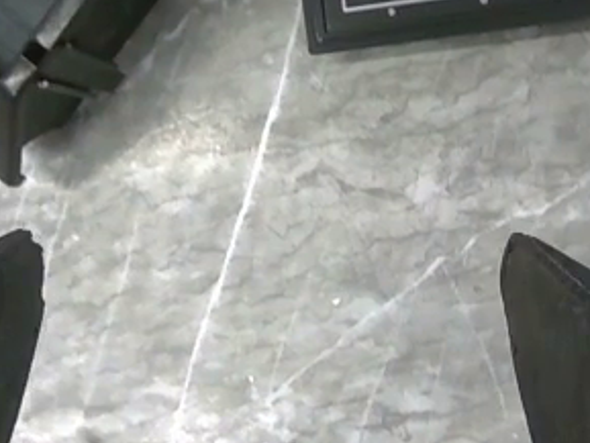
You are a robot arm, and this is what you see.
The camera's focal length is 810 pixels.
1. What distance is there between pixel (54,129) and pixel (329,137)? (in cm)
about 12.0cm
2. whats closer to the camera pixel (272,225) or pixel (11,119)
pixel (11,119)
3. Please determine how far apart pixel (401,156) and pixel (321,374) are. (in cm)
about 9.5cm
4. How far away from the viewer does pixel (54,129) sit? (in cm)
about 34.6cm
